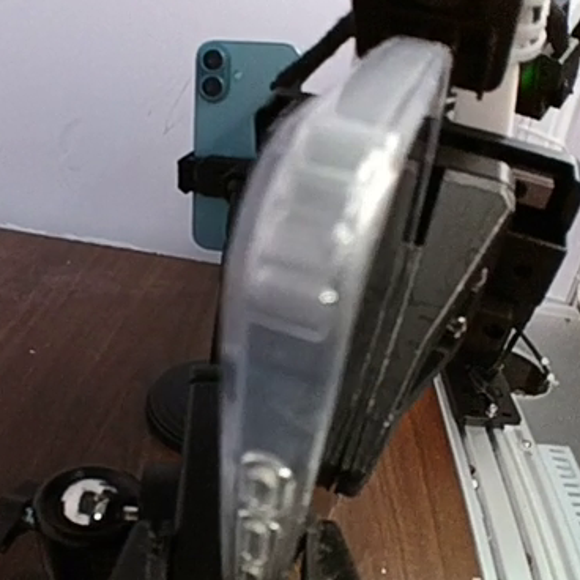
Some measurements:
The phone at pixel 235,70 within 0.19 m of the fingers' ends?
no
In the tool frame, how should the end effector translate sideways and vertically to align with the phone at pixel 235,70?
0.002 m to the right; 0.073 m up
